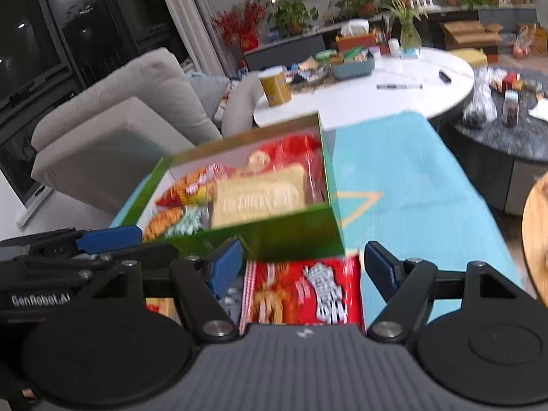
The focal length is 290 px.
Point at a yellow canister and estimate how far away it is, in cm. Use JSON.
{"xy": [275, 86], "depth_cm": 90.1}
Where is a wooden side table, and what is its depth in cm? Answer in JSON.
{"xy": [538, 244], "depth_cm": 28.6}
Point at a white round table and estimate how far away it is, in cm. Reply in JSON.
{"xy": [377, 100], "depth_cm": 75.2}
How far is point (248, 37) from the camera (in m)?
2.22
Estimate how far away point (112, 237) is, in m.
0.18
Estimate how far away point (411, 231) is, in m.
0.27
